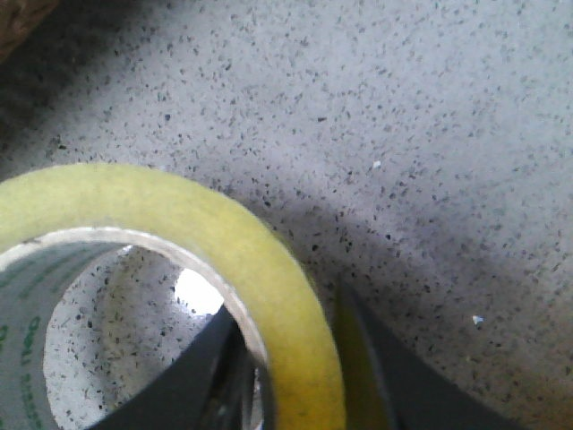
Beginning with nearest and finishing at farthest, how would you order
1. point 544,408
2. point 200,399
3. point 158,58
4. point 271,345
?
1. point 200,399
2. point 271,345
3. point 544,408
4. point 158,58

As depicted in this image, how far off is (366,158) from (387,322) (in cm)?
6.6

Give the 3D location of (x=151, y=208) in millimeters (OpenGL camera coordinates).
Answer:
(-29, -1, -98)

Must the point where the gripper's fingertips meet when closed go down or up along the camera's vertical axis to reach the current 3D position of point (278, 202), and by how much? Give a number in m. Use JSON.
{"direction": "up", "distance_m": 0.033}

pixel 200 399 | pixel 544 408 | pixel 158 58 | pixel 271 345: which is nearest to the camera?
pixel 200 399

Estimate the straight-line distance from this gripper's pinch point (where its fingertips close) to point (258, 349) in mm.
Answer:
25

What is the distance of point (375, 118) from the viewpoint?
18.1cm

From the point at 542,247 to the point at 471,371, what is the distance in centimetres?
5.5

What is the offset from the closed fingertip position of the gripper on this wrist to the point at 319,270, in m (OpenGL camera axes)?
(0.011, 0.006, -0.060)

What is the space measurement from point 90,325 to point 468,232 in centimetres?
15.6

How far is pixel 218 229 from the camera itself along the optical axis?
0.318 feet

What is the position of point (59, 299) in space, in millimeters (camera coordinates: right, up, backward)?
(-75, -32, -148)

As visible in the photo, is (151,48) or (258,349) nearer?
(258,349)

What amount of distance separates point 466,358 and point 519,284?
0.115ft

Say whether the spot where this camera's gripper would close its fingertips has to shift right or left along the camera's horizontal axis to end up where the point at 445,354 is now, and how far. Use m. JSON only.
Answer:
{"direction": "right", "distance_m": 0.059}

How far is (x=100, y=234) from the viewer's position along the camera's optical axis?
9.7 cm

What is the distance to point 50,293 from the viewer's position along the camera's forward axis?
136mm

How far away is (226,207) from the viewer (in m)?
0.10

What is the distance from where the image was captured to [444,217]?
0.575 ft

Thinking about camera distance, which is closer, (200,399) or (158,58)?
(200,399)

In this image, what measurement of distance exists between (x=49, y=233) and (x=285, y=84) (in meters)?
0.12

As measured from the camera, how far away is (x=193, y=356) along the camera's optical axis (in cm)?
8.2

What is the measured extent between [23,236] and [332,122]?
122mm

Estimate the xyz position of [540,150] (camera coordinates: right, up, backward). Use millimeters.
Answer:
(101, 21, -176)

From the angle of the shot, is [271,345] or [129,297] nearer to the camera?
[271,345]

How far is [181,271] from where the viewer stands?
18.0 centimetres

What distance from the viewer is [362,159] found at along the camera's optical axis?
0.590 feet
